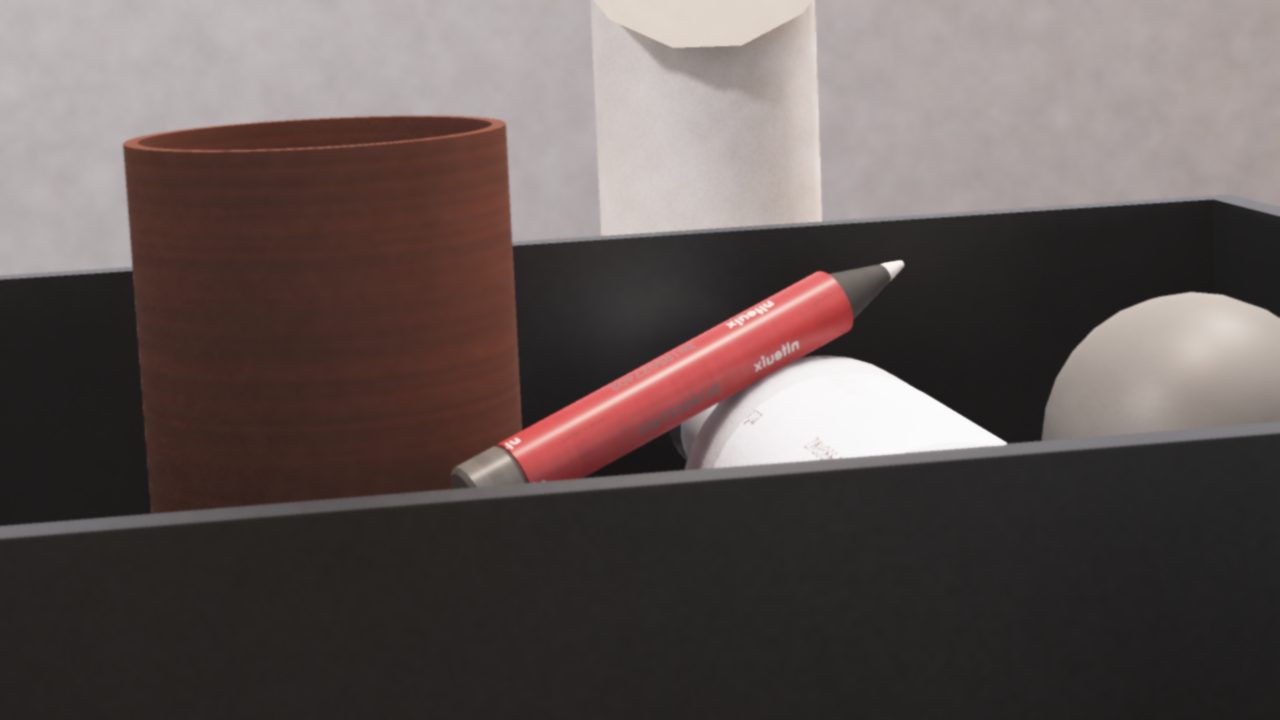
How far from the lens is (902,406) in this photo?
504 millimetres

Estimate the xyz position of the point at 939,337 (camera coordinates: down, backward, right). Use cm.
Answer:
(-0.6, -70.2, 8.0)

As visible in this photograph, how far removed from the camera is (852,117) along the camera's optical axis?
385.2 cm

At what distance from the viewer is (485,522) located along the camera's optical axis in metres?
0.387

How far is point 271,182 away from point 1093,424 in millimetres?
183

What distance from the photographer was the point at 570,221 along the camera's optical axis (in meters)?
3.786

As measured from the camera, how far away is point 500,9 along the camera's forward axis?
371.7cm

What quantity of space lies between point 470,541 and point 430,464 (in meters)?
0.161

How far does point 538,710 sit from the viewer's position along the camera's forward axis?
39.3 cm

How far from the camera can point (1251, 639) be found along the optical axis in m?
0.412

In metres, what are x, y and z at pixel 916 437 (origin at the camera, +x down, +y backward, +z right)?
(0.014, -0.476, 0.050)

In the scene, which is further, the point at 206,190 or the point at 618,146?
the point at 618,146

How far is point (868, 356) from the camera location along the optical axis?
69.9cm

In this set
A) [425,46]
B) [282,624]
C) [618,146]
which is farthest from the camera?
[425,46]

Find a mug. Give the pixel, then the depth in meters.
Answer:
(321, 306), 0.534 meters

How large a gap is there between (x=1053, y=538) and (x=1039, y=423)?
0.311m

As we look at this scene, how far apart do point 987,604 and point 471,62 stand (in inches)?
132.31

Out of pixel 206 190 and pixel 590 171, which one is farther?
pixel 590 171
